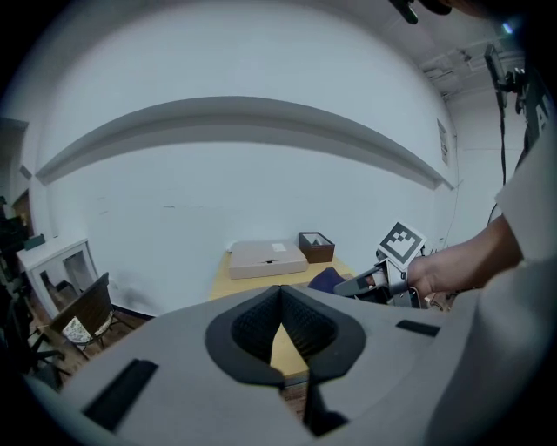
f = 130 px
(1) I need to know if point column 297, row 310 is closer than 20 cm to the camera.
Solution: Yes.
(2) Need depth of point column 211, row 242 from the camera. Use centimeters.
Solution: 68.9 cm.
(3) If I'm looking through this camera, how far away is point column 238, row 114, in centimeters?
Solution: 55.7 cm.
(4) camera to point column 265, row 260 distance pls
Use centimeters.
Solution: 52.7 cm.
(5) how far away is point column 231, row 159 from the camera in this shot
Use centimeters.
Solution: 61.4 cm.
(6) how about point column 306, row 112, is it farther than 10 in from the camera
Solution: Yes.
